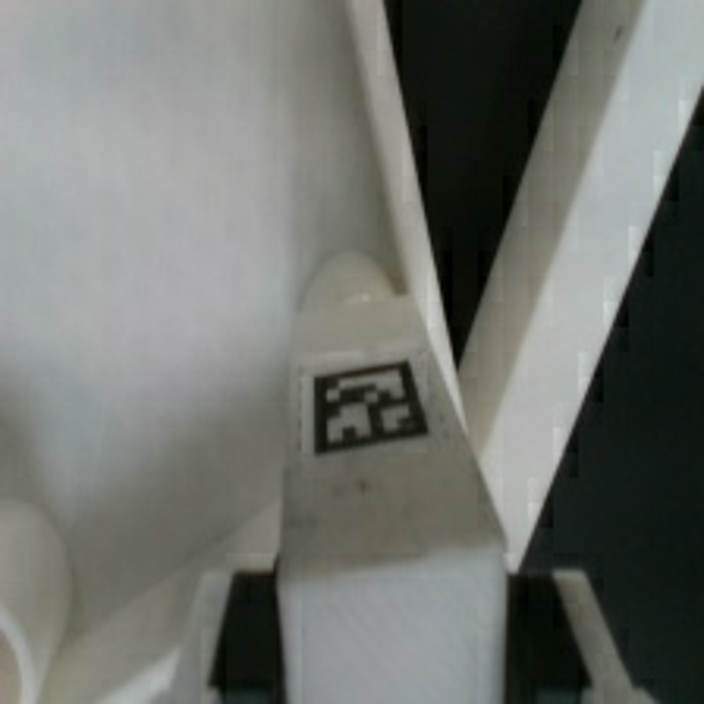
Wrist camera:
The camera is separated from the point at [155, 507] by 16.0 cm.
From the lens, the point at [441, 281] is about 15.4 cm away.
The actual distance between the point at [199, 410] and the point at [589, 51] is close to 12.5 cm.
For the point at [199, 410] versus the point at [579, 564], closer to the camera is the point at [199, 410].
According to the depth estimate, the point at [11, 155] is 13.6 cm from the camera.
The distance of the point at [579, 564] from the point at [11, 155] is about 19.6 cm.
